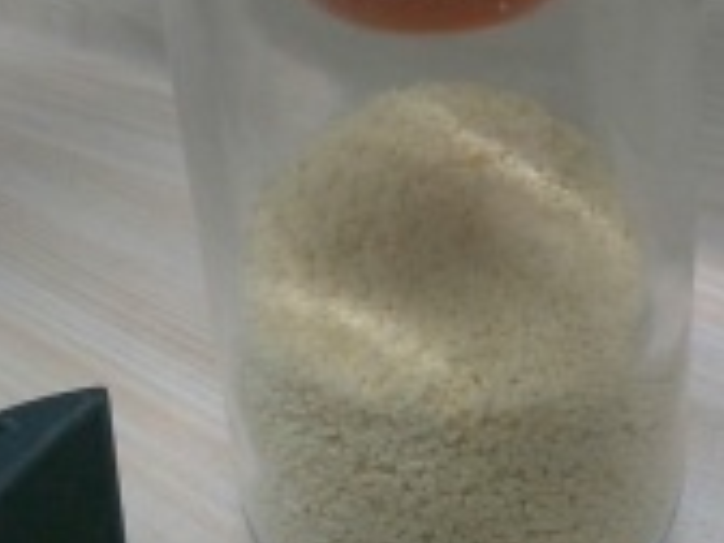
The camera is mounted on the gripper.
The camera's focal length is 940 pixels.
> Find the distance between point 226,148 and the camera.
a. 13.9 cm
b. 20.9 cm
a. 13.9 cm
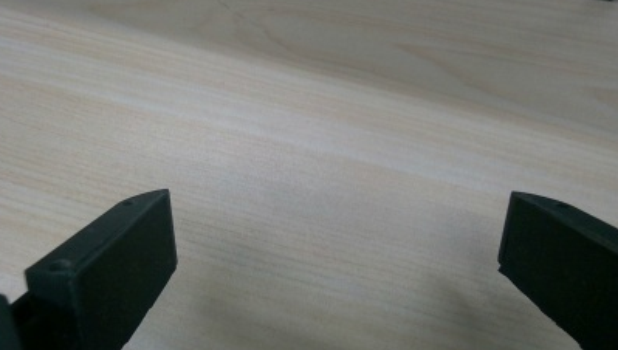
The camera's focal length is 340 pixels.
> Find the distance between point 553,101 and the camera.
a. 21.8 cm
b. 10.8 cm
a. 21.8 cm
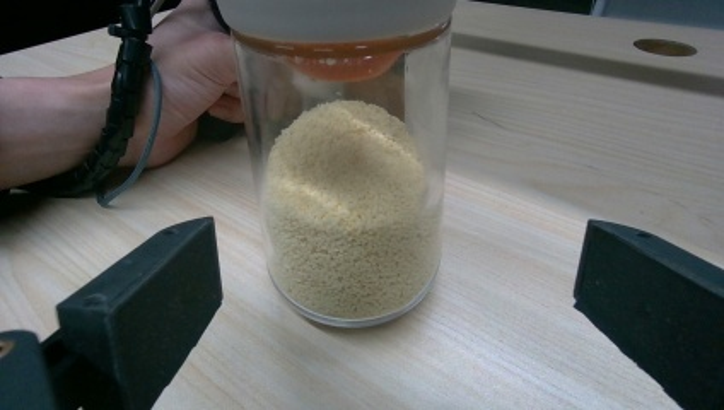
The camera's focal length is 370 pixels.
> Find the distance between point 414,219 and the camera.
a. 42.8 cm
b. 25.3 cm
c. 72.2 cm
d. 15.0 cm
d. 15.0 cm
